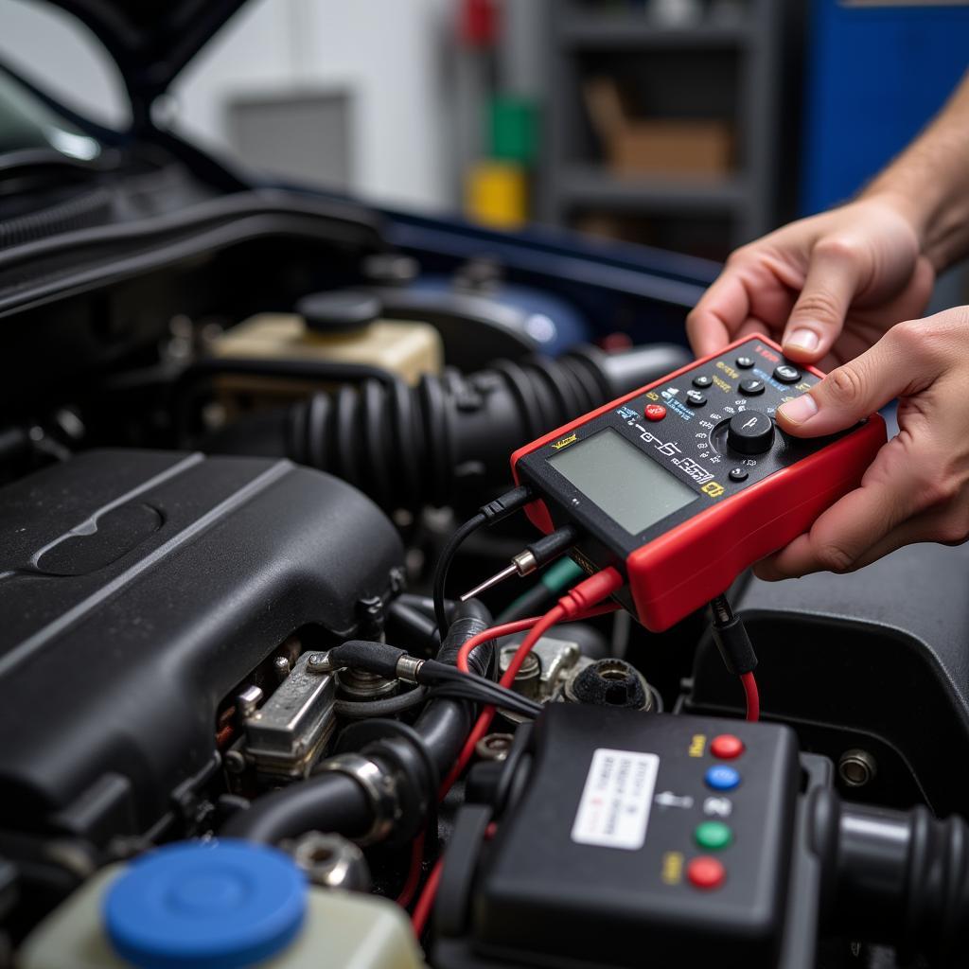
### Does a 4.4 centimeters opening suffice to grasp the air intake hose near (444, 421) across its width?
[a] Yes
[b] No
[b]

### Need to know how long the cardboard box on shelf near (656, 137) is before moving on.
[a] 30.3 centimeters
[b] 51.6 centimeters
[c] 17.8 centimeters
[d] 87.9 centimeters
[a]

